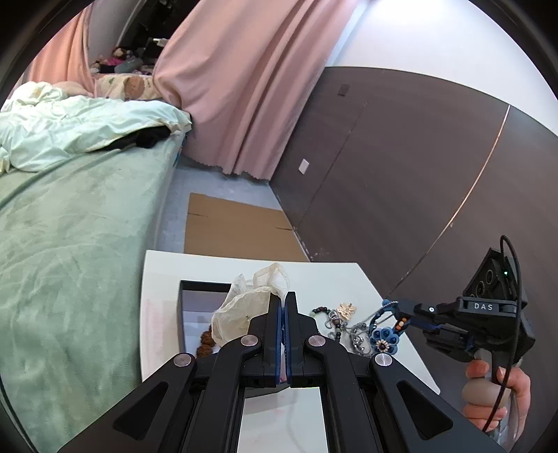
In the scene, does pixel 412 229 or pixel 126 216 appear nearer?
pixel 126 216

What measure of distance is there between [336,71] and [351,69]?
0.584 feet

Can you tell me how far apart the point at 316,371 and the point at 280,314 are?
4.0 centimetres

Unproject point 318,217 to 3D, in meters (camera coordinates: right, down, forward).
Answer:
(0.216, -0.136, 1.191)

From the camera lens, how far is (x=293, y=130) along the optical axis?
156.5cm

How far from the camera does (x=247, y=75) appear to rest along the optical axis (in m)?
1.12

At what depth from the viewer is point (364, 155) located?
0.92m

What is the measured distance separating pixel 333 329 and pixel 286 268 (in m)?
0.13

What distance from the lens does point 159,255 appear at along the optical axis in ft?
0.89

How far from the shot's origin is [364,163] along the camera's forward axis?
923 millimetres

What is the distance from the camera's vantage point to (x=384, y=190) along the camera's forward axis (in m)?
0.82

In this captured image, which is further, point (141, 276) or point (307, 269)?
point (307, 269)

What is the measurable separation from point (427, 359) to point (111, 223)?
93.4cm

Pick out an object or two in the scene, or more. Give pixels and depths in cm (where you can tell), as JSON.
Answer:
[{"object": "open black box", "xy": [190, 289], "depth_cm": 20.4}, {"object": "cream gauze pouch", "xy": [241, 310], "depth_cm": 12.6}, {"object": "green bed", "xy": [70, 227]}, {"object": "dark wall panel", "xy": [401, 174], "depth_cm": 74.0}]

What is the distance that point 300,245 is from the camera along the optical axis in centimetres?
129.1

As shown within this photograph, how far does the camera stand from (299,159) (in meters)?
1.45

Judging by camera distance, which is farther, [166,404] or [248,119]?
[248,119]

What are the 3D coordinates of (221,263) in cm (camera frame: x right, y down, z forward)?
(-9.0, 3.3, 31.7)
